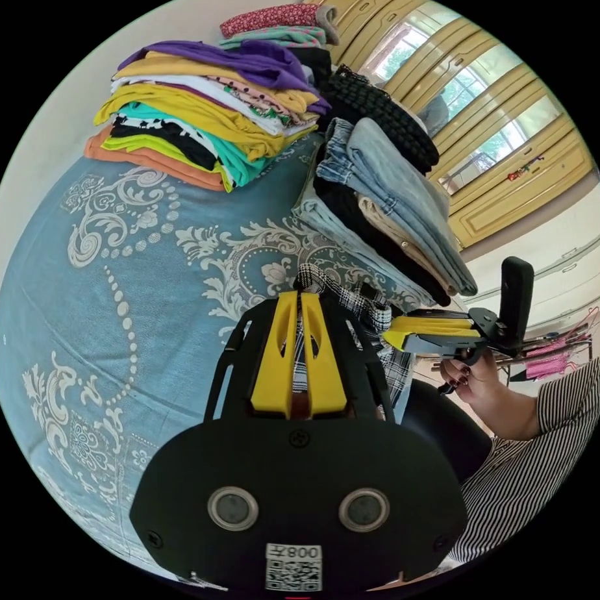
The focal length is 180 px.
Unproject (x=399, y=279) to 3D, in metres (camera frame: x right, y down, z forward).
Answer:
(0.252, -0.052, 0.423)

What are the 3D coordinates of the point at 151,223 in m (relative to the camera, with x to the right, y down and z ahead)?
(-0.279, -0.146, 0.257)

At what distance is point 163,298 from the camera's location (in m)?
0.24

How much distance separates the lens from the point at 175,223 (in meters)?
0.28

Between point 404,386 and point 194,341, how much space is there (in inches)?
16.61

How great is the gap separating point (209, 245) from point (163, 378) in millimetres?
229

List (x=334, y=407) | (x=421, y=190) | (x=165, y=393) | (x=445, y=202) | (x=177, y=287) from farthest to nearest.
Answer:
1. (x=445, y=202)
2. (x=421, y=190)
3. (x=177, y=287)
4. (x=165, y=393)
5. (x=334, y=407)

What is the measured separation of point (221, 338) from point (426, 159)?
801 mm

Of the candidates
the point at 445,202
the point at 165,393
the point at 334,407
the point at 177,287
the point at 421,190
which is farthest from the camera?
the point at 445,202

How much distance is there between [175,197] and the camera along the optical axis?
28.6cm

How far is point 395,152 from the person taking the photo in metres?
0.32

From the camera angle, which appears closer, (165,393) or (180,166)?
(165,393)

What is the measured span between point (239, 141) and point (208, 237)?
17.0 cm

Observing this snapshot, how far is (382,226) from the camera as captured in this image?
12.38 inches

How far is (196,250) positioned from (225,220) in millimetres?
83

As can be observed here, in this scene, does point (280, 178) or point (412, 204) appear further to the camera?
point (280, 178)

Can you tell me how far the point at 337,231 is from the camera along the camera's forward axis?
13.52 inches

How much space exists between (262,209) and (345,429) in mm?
389

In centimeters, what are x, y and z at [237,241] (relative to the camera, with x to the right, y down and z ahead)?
(-11.3, -10.5, 30.9)

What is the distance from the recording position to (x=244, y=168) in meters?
0.24

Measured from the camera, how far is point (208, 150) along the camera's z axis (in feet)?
0.75

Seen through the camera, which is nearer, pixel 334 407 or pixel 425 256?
pixel 334 407

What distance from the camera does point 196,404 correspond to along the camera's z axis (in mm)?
213
